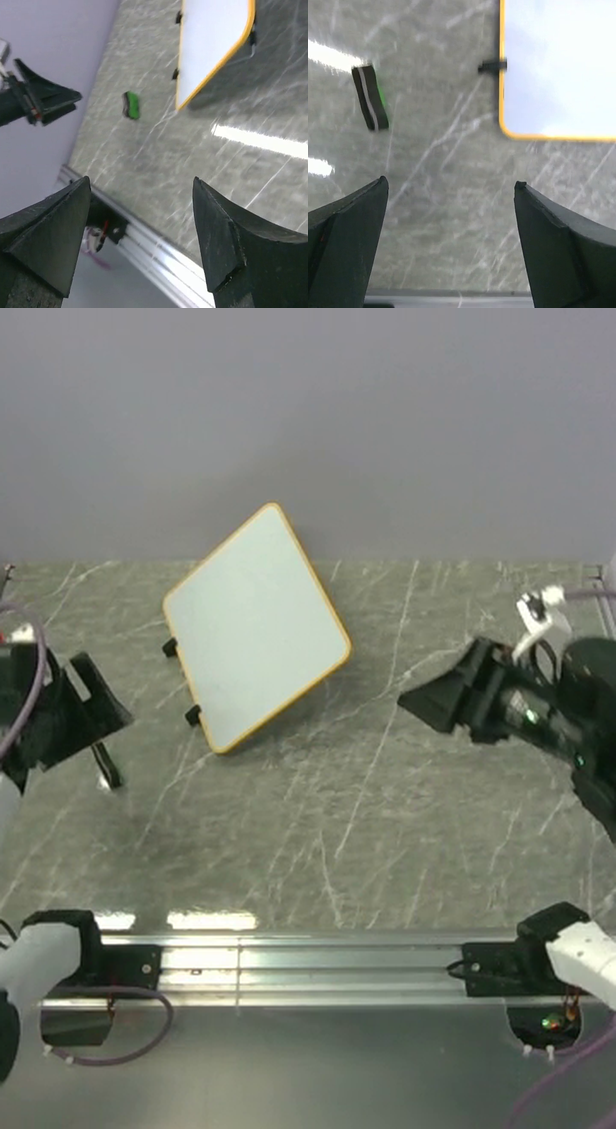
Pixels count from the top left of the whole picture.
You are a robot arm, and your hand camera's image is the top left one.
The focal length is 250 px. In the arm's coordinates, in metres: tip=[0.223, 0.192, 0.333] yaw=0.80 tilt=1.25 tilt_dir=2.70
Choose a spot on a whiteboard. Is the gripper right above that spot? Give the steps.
Whiteboard: pixel (212, 45)
Where the gripper would land: (298, 202)
Gap right in the picture ≈ -0.054 m
Gap up in the picture ≈ 0.228 m
Picture right, in the arm's axes = (cos(yaw), sin(yaw)) = (cos(0.80), sin(0.80)) = (0.697, 0.717)
Picture up, in the arm's axes = (-sin(yaw), cos(yaw)) = (-0.717, 0.697)
Move = gap right × picture right + gap up × picture up = -0.054 × (0.697, 0.717) + 0.228 × (-0.717, 0.697) = (-0.201, 0.120) m
Target = tip + move = (0.223, 0.192) + (-0.201, 0.120) = (0.022, 0.312) m
Length of the move = √((-0.201)² + 0.120²) = 0.234 m
Lined up (within 0.02 m)? 0.234 ≥ 0.02, so no
